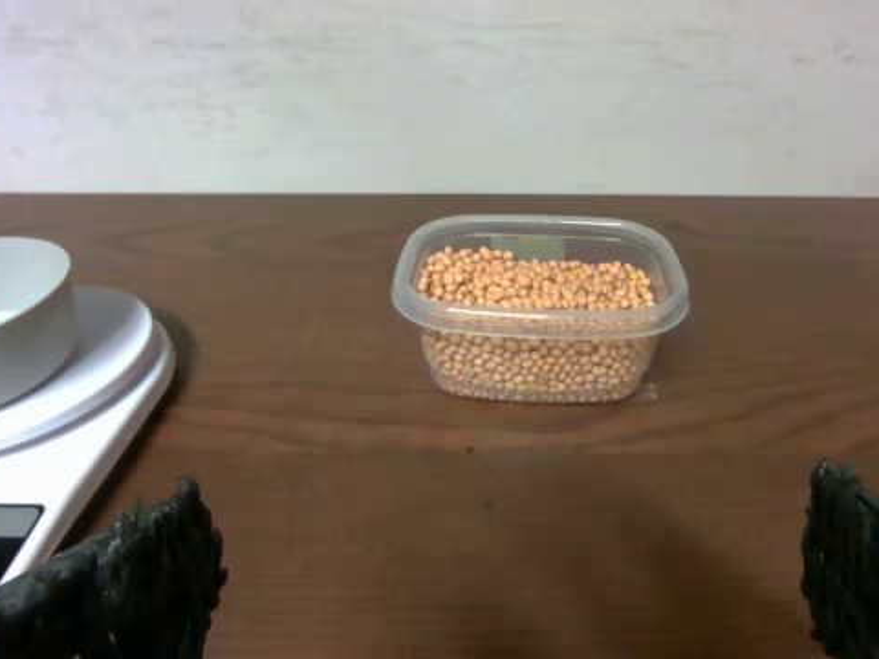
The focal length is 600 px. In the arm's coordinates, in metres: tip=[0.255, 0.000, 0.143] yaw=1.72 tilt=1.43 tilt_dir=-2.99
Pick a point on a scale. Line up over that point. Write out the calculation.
Scale: pixel (17, 464)
Going straight down, the gripper lands: below the picture
Gap right in the picture: about -0.228 m
Gap up in the picture: about 0.135 m
Picture right, in the arm's axes = (cos(yaw), sin(yaw)) = (cos(1.72), sin(1.72)) = (-0.149, 0.989)
Picture up, in the arm's axes = (-sin(yaw), cos(yaw)) = (-0.989, -0.149)
Move = gap right * picture right + gap up * picture up = -0.228 * (-0.149, 0.989) + 0.135 * (-0.989, -0.149) = (-0.100, -0.246) m
Goal = tip + move = (0.255, 0.000) + (-0.100, -0.246) = (0.155, -0.246) m
Distance to move = sqrt((-0.100)^2 + (-0.246)^2) = 0.266 m
Lined up already (within 0.02 m)? 0.266 >= 0.02, so no
